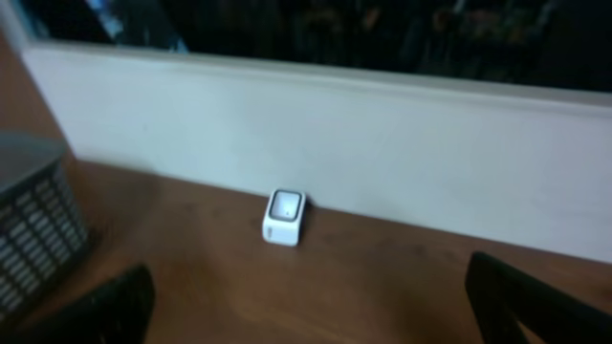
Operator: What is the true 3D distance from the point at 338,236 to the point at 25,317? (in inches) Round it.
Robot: About 27 inches.
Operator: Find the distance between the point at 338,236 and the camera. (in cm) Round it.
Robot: The depth is 79 centimeters.
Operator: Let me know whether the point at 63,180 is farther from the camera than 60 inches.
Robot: No.
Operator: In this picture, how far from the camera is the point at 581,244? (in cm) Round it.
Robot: I'd say 72 centimeters.
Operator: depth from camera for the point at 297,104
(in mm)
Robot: 697 millimeters, roughly.
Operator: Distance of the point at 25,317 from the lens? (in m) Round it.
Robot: The camera is 0.62 meters from the point at 25,317.
